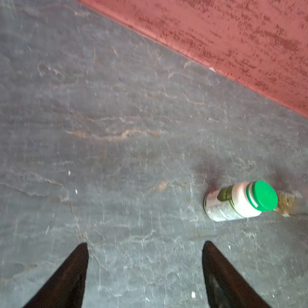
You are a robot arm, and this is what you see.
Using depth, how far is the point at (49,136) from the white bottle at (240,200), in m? about 0.308 metres
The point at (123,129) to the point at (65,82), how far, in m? about 0.134 metres
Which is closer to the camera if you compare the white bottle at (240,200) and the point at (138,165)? the white bottle at (240,200)
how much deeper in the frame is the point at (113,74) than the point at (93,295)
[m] about 0.138 metres
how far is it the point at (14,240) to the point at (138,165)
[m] about 0.196 metres
